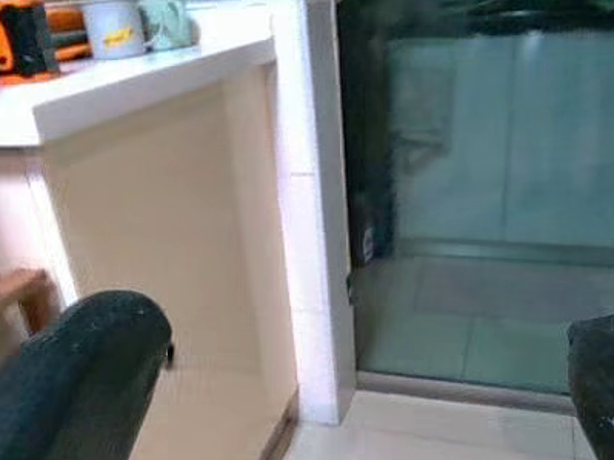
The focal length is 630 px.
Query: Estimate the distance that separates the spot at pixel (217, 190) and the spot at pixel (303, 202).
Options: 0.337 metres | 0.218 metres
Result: 0.218 metres
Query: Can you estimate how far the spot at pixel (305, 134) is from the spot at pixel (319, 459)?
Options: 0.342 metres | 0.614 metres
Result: 0.614 metres
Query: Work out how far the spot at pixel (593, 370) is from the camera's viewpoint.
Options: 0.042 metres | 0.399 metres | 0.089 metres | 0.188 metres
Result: 0.089 metres
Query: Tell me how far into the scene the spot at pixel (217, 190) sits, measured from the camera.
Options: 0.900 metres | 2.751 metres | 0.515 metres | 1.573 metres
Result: 0.900 metres
